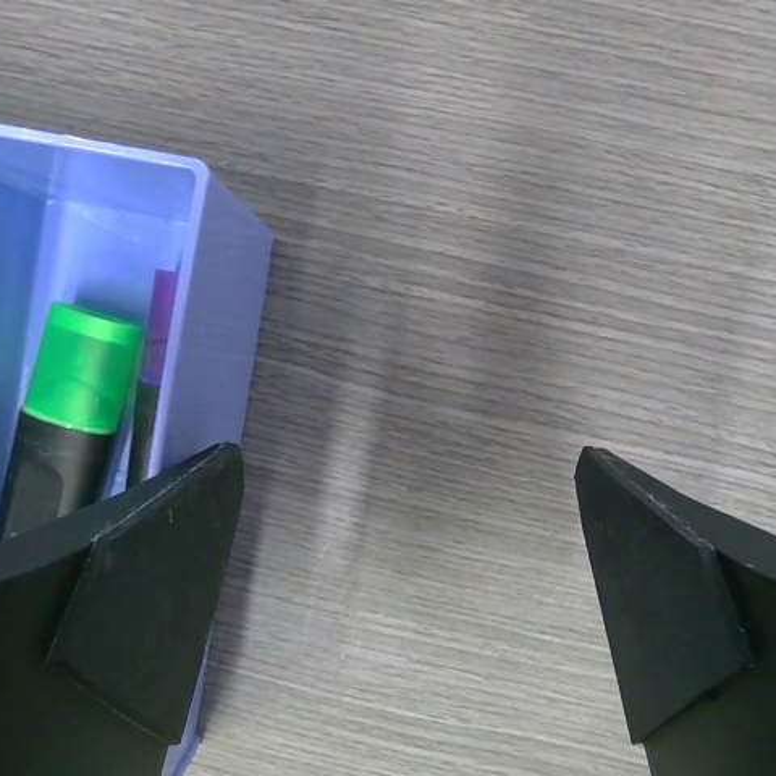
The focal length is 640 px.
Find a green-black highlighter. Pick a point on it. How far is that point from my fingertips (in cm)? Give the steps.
Where the fingertips would meet: at (404, 463), depth ≈ 14.9 cm
Green-black highlighter: at (88, 356), depth ≈ 17.3 cm
Forward = object depth - fingertip depth = 17.3 - 14.9 = 2.4 cm
Right of the fingertips ≈ -8.8 cm
Down from the fingertips ≈ -2.6 cm
Straight-line distance = √(forward² + right² + down²) = √(2.4² + (-8.8)² + (-2.6)²) = 9.5 cm
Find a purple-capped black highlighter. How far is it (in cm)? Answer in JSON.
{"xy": [164, 290], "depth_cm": 17.6}
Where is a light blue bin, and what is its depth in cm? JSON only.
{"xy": [16, 219], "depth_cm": 17.7}
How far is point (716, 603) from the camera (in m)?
0.081
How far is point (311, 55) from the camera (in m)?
0.187
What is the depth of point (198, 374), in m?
0.140
